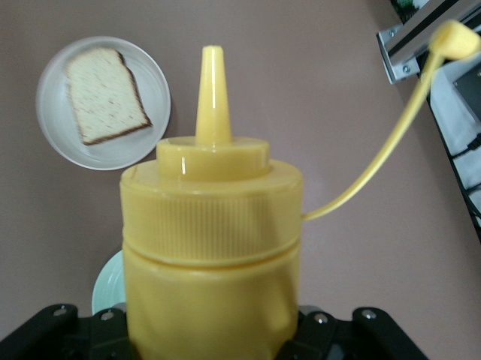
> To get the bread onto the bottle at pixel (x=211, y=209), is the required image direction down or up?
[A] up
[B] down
[B] down
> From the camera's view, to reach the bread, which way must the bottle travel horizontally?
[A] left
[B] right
[A] left
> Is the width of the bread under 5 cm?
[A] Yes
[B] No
[B] No
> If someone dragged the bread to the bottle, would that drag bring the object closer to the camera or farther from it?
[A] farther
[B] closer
[B] closer
